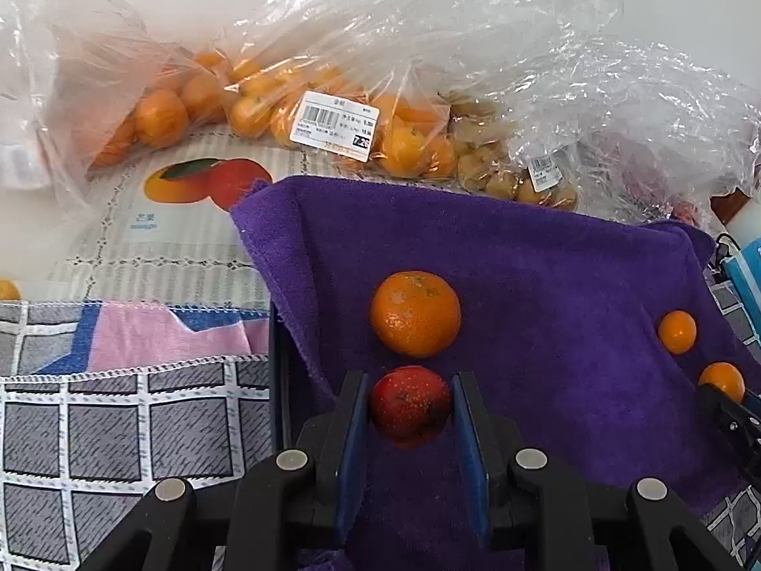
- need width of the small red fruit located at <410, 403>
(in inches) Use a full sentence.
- The breadth of the small red fruit located at <410, 403> is about 0.9 in.
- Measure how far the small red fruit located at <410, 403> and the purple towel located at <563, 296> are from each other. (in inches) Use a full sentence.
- A string stretched from the small red fruit located at <410, 403> to the purple towel located at <563, 296> would measure 7.0 in.
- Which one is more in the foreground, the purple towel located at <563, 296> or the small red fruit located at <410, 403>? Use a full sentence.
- Out of the purple towel located at <563, 296> and the small red fruit located at <410, 403>, closest to the camera is the small red fruit.
